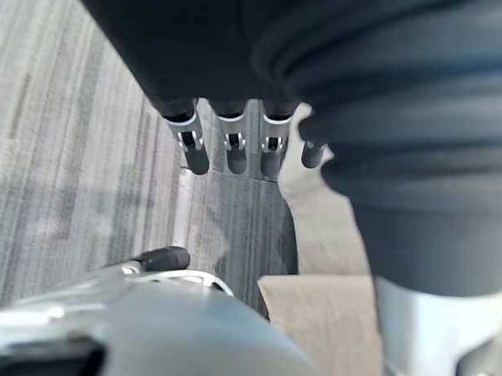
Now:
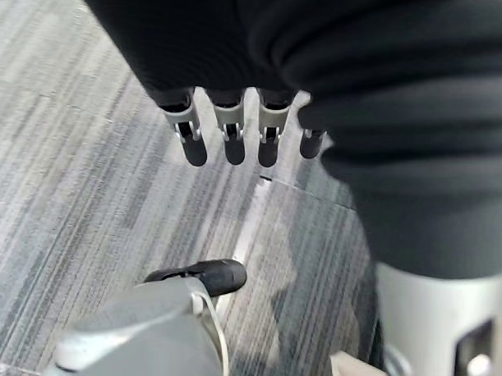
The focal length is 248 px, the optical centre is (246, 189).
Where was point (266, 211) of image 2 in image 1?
[194, 196]
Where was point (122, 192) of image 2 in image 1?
[48, 208]
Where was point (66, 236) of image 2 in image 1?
[0, 262]
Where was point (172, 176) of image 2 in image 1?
[96, 182]
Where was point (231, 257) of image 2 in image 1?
[171, 242]
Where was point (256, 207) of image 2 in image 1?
[184, 194]
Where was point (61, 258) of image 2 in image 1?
[0, 283]
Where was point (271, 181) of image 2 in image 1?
hidden
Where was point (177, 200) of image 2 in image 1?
[107, 204]
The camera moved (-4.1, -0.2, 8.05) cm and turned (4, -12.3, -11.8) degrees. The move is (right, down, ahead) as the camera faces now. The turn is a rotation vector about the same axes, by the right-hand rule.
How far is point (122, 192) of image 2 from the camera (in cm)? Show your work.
In image 1: (48, 208)
Lens distortion: small
Without the rotation = (48, 208) rotated by (-4, 12.3, 11.8) degrees = (121, 191)
Parallax in x = 121 − 122 = -1 px, too small to triangulate
Depth ≈ 45.5 cm
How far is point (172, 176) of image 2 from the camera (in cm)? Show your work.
In image 1: (96, 182)
Lens distortion: small
Without the rotation = (96, 182) rotated by (-4, 12.3, 11.8) degrees = (164, 177)
Parallax in x = 164 − 172 = -8 px, too small to triangulate
Depth ≈ 47.5 cm
